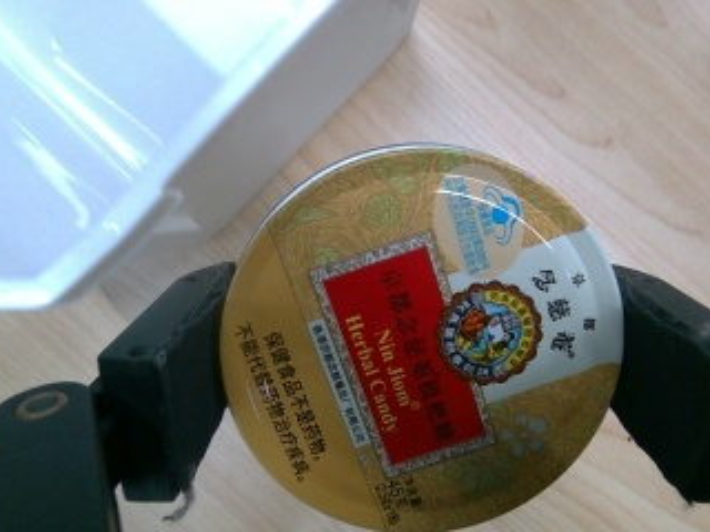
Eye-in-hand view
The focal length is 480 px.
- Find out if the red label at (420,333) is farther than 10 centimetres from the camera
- Nope.
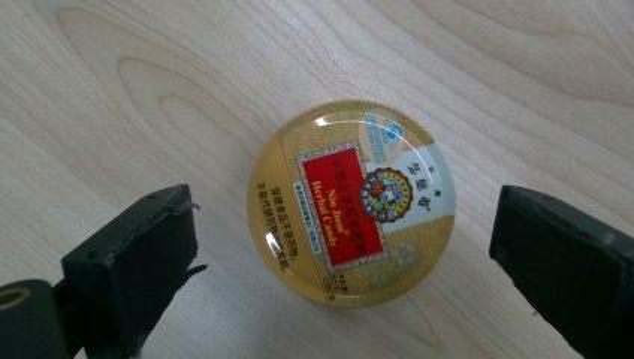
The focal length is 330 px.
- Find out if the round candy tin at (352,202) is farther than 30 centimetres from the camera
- Nope.
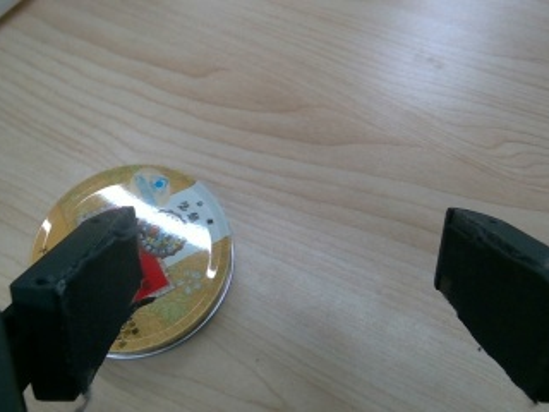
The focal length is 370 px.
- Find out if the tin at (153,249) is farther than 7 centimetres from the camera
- Yep.
